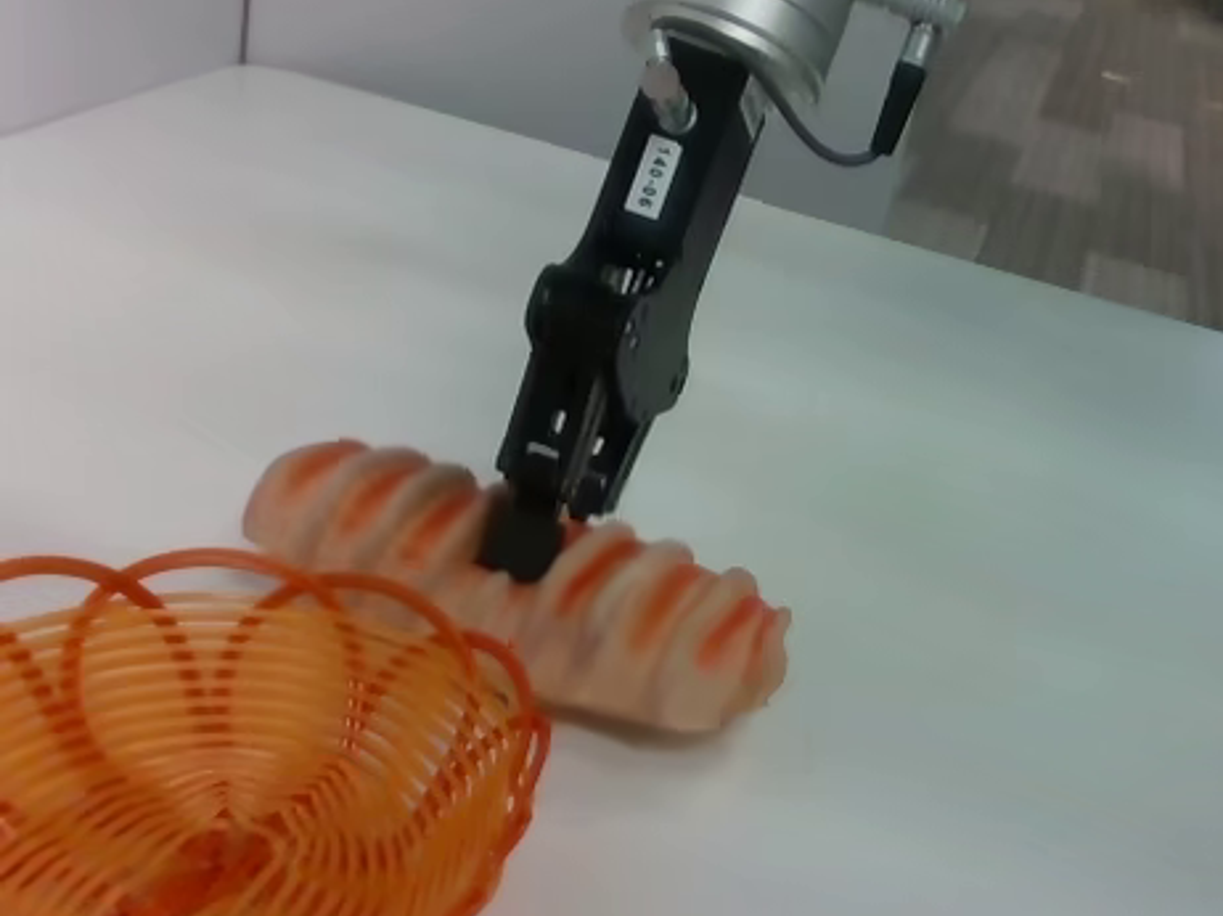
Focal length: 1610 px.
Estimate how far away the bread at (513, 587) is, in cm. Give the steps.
Physical size ≈ 14.4 cm
Edge pixels: (252, 491), (778, 685)
Apparent size = sqrt((778 - 252)^2 + (685 - 491)^2) = 561 px
Depth = focal length * physical size / apparent size = 1610 * 14.4 / 561 = 41.3 cm
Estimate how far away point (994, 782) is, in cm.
41.6
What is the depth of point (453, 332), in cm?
59.0
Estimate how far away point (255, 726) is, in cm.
34.7
